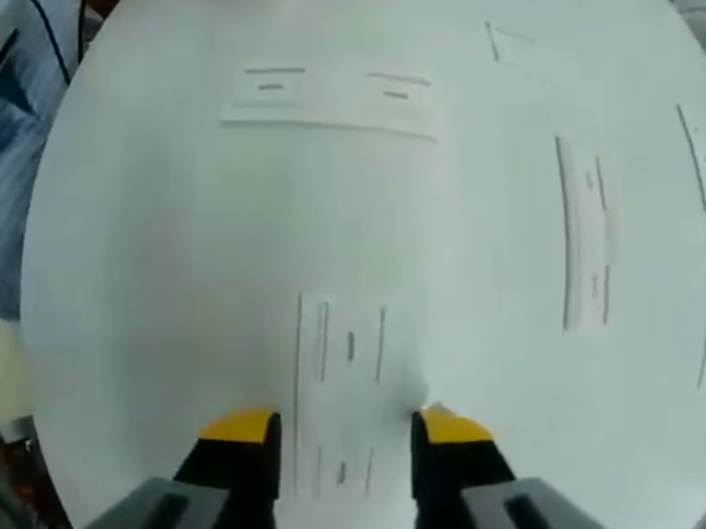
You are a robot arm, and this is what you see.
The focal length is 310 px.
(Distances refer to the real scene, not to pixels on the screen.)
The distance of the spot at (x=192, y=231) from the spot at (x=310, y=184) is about 2 inches.
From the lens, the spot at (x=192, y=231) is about 5 inches away.
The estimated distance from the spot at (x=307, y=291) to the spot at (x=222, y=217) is 2 inches.
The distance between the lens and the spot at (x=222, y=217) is 5 inches.
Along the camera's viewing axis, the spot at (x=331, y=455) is 5 inches out.
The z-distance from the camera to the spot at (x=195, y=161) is 5 inches.
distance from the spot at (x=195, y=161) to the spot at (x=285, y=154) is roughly 2 inches
